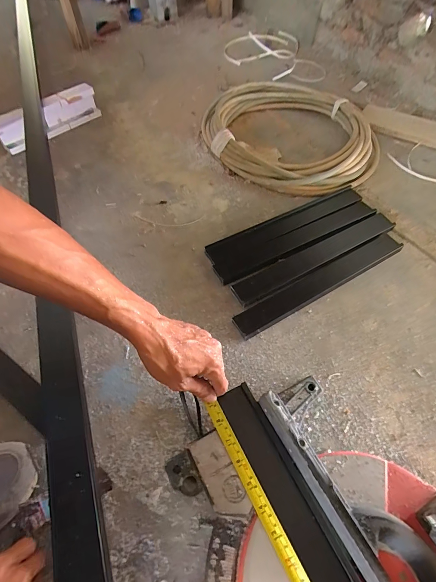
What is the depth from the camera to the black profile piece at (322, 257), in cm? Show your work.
Edges: (237, 297), (387, 218)
Real span across the view ≈ 34.1 cm
Span in the image = √((387 - 237)² + (297 - 218)²) = 170 px
Focal length ≈ 310 px
Depth = focal length · real span / span in the image = 310 · 34.1 / 170 = 62.2 cm
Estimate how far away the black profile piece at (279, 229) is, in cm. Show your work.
Edges: (207, 257), (353, 191)
Real span across the view ≈ 35.1 cm
Span in the image = √((353 - 207)² + (257 - 191)²) = 160 px
Depth = focal length · real span / span in the image = 310 · 35.1 / 160 = 68.0 cm
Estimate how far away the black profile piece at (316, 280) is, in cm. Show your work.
Edges: (238, 330), (394, 240)
Real span across the view ≈ 34.1 cm
Span in the image = √((394 - 238)² + (330 - 240)²) = 180 px
Depth = focal length · real span / span in the image = 310 · 34.1 / 180 = 58.7 cm
